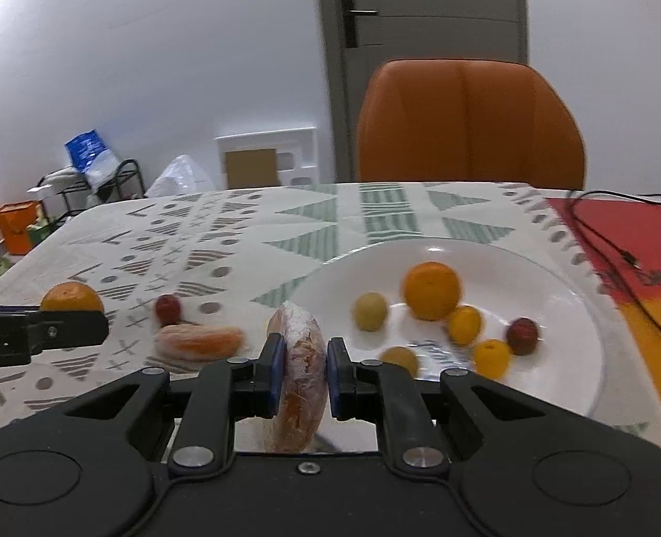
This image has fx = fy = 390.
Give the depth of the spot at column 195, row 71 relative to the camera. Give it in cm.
~152.3 centimetres
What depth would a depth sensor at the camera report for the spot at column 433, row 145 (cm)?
~70.4 centimetres
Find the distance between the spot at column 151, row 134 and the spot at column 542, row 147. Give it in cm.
~170.3 centimetres
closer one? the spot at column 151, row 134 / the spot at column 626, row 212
the spot at column 626, row 212
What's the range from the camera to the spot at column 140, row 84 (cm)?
~156.1 centimetres
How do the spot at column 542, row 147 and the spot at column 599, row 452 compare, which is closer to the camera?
the spot at column 599, row 452
